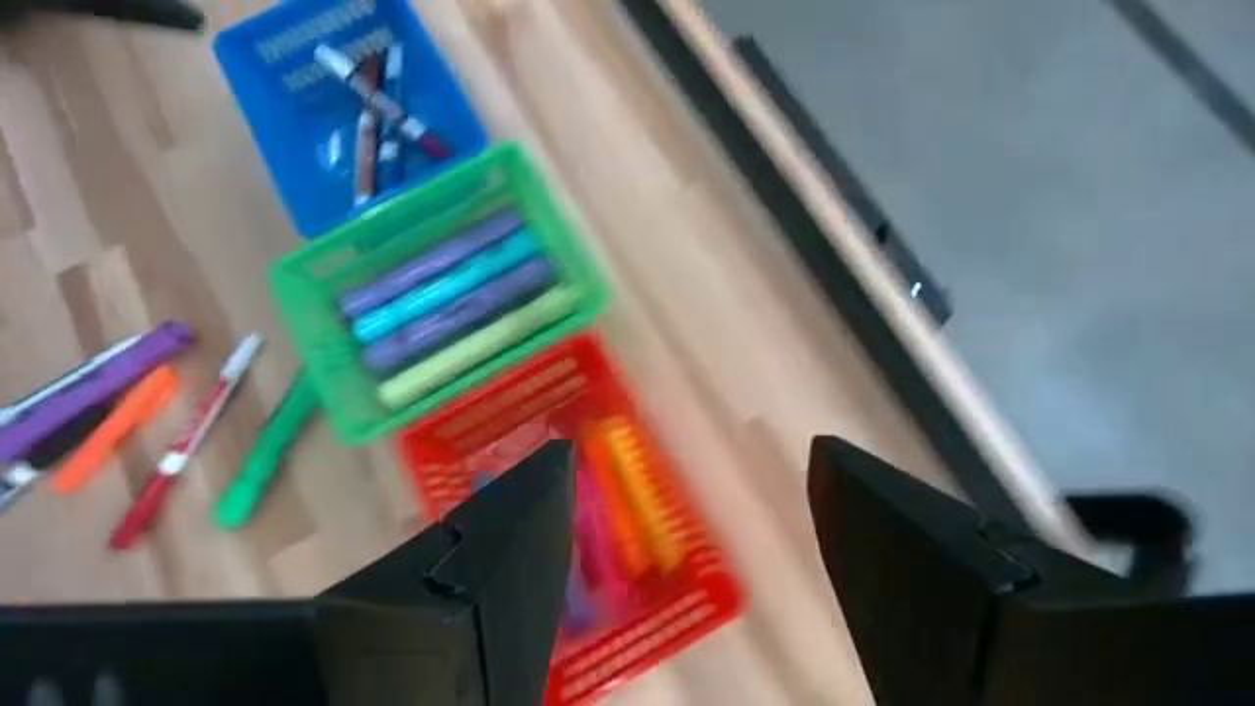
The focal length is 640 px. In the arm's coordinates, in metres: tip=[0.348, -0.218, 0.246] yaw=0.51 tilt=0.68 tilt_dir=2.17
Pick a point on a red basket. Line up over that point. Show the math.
Red basket: at (591, 518)
Going straight down, the gripper lands at: (689, 524)
Gap right in the picture ≈ -0.052 m
Gap up in the picture ≈ 0.005 m
Picture right, in the arm's axes = (cos(yaw), sin(yaw)) = (cos(0.51), sin(0.51)) = (0.873, 0.488)
Picture up, in the arm's axes = (-sin(yaw), cos(yaw)) = (-0.488, 0.873)
Move = gap right · picture right + gap up · picture up = -0.052 · (0.873, 0.488) + 0.005 · (-0.488, 0.873) = (-0.048, -0.021) m
Target = tip + move = (0.348, -0.218) + (-0.048, -0.021) = (0.300, -0.239) m
Distance to move = √((-0.048)² + (-0.021)²) = 0.052 m
Already lined up (within 0.02 m)? 0.052 ≥ 0.02, so no
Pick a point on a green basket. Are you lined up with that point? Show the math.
Green basket: at (442, 295)
Going straight down, the gripper lands at: (689, 524)
Gap right in the picture ≈ -0.139 m
Gap up in the picture ≈ 0.128 m
Picture right, in the arm's axes = (cos(yaw), sin(yaw)) = (cos(0.51), sin(0.51)) = (0.873, 0.488)
Picture up, in the arm's axes = (-sin(yaw), cos(yaw)) = (-0.488, 0.873)
Move = gap right · picture right + gap up · picture up = -0.139 · (0.873, 0.488) + 0.128 · (-0.488, 0.873) = (-0.184, 0.044) m
Target = tip + move = (0.348, -0.218) + (-0.184, 0.044) = (0.164, -0.174) m
Distance to move = √((-0.184)² + 0.044²) = 0.189 m
Lined up (within 0.02 m)? 0.189 ≥ 0.02, so no
